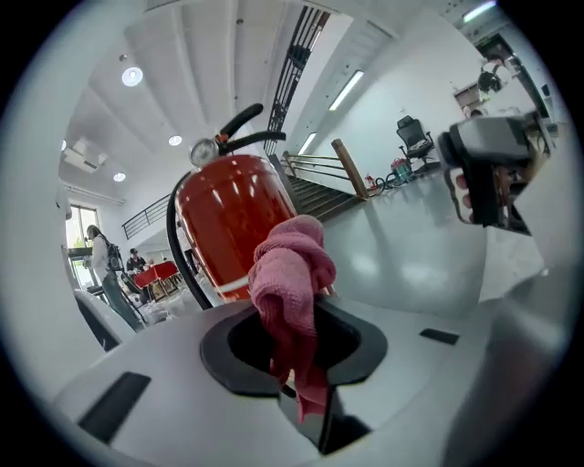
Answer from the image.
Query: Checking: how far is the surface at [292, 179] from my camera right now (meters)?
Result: About 4.416 m from the camera.
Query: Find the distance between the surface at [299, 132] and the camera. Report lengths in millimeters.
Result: 3641 mm or so.
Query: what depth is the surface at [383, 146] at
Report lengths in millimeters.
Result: About 2580 mm from the camera.
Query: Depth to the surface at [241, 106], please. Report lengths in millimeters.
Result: The camera is 4949 mm from the surface at [241, 106].
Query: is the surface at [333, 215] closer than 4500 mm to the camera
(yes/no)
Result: yes
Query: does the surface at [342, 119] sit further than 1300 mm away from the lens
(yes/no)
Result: yes
